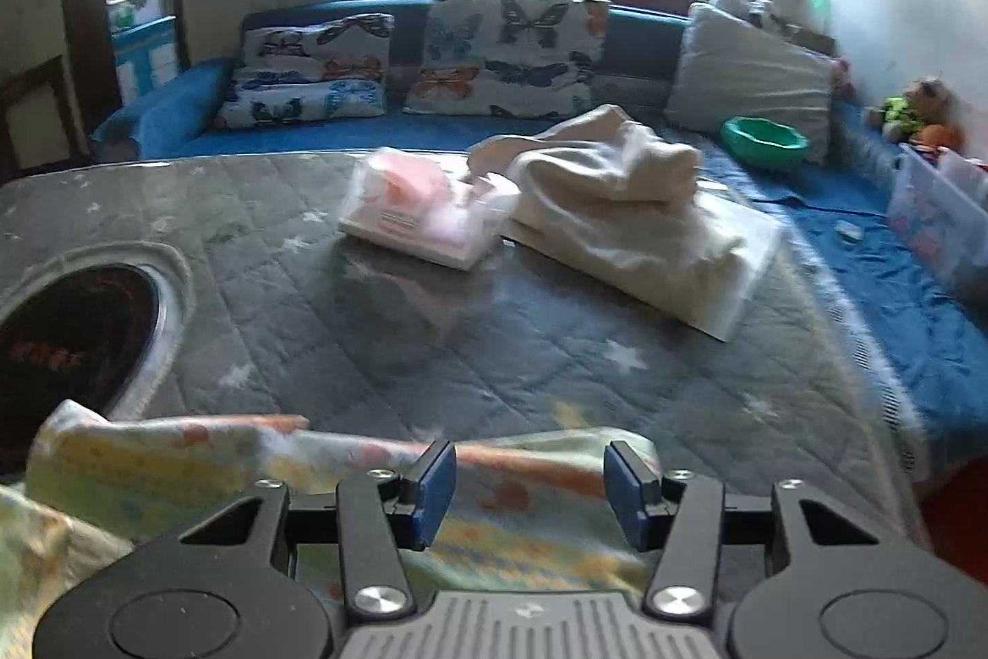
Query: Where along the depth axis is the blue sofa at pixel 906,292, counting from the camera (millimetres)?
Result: The z-distance from the camera to the blue sofa at pixel 906,292 is 941 millimetres.
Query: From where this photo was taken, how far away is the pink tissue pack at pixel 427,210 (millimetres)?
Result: In this image, the depth of the pink tissue pack at pixel 427,210 is roughly 339 millimetres.
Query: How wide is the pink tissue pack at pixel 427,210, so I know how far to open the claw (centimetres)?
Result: The width of the pink tissue pack at pixel 427,210 is 7.5 centimetres.
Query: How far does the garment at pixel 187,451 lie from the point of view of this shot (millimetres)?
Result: The distance between the lens and the garment at pixel 187,451 is 198 millimetres.
